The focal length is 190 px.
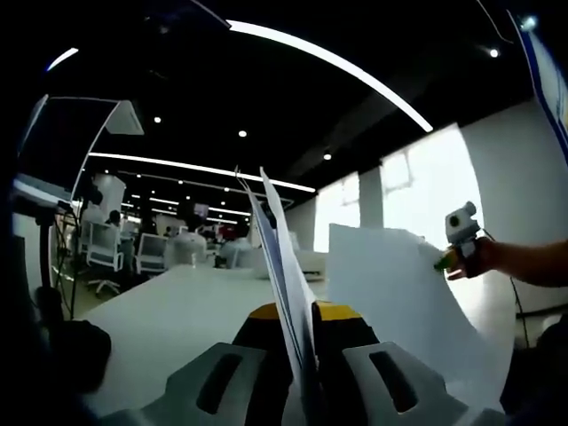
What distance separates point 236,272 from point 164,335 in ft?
2.696

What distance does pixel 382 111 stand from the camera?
224.5cm

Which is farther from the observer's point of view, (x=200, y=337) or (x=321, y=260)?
(x=321, y=260)

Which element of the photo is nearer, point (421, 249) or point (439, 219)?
point (421, 249)

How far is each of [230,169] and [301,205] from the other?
8.582 ft

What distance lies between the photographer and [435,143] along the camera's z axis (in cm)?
225.7

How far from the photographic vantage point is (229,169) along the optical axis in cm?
436.0

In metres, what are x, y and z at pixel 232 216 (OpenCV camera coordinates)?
(-2.362, 0.122, 6.153)

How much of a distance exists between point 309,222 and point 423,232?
352.5cm

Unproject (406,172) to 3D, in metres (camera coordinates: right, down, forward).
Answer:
(1.791, -0.695, 2.790)

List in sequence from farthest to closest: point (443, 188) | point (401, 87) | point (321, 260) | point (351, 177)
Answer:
point (351, 177), point (443, 188), point (401, 87), point (321, 260)

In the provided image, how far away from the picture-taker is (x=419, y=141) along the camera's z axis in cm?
252.4

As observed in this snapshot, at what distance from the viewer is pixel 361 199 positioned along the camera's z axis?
3.696 metres

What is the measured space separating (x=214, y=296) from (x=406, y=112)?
2.579m

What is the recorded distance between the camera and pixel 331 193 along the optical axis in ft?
15.550

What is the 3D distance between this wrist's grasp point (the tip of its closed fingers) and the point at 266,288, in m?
0.526

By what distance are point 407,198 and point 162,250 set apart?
3.753 meters

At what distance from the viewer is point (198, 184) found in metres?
4.901

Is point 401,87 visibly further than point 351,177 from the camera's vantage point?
No

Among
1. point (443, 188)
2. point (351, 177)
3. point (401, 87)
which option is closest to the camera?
point (401, 87)

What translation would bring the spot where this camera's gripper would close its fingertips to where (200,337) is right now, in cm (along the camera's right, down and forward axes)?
(-12.9, 11.1, 5.4)

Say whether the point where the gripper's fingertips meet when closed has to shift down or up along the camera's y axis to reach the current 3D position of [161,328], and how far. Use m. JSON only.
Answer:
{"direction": "down", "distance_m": 0.105}

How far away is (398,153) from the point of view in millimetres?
2930

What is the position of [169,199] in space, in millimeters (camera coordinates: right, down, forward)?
(-4708, -510, 5541)

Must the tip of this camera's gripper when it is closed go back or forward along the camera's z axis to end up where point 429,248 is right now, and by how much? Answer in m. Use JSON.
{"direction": "forward", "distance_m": 0.120}

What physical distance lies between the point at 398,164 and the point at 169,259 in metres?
3.815

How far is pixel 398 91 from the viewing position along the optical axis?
1889 mm
